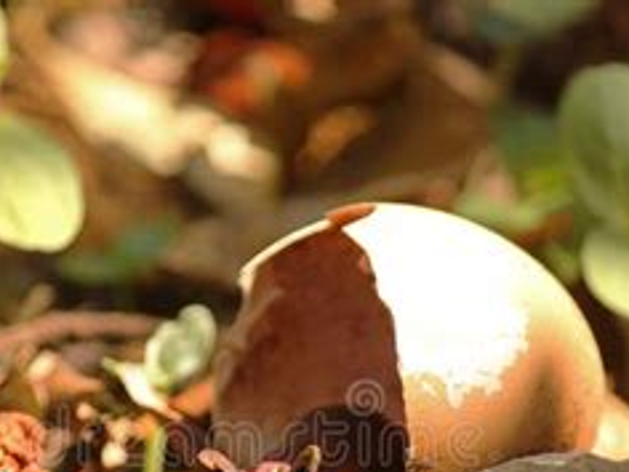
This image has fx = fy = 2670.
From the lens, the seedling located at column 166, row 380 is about 35.2 cm away.
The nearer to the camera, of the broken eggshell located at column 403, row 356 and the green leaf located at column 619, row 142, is the broken eggshell.
